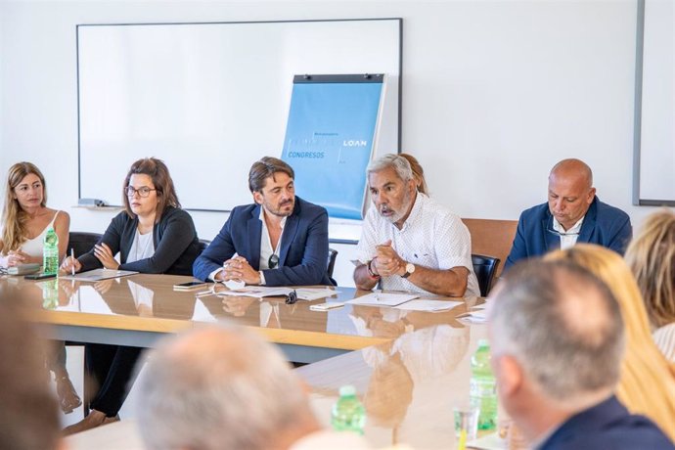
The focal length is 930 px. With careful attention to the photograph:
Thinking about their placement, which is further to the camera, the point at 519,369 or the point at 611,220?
the point at 611,220

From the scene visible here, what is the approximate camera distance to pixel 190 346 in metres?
1.03

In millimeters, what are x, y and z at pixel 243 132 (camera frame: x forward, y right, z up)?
(6746, -688, 674)

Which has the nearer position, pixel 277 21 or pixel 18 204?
pixel 18 204

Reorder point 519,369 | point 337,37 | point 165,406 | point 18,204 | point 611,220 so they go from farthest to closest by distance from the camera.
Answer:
point 337,37
point 18,204
point 611,220
point 519,369
point 165,406

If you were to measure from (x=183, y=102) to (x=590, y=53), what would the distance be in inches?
116

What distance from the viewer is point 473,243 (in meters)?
6.05

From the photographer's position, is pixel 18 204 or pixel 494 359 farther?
pixel 18 204

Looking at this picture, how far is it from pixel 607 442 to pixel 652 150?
4.69m

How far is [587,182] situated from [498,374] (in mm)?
3372

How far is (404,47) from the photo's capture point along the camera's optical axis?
248 inches

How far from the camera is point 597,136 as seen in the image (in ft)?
19.3

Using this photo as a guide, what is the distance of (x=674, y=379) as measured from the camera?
78.2 inches

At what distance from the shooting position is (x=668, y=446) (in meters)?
1.40

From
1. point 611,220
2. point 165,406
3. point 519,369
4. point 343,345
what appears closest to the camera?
point 165,406

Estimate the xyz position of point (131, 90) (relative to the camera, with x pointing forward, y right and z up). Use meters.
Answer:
(7.07, -1.57, 1.03)

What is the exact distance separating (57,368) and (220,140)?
7.75 ft

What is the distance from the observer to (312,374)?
105 inches

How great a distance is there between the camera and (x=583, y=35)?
5875 mm

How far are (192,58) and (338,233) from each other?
174 centimetres

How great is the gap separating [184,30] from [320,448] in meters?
6.17

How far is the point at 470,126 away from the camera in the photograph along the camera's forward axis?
243 inches

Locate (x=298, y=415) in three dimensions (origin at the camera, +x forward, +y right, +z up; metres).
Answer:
(1.04, -0.04, -0.21)
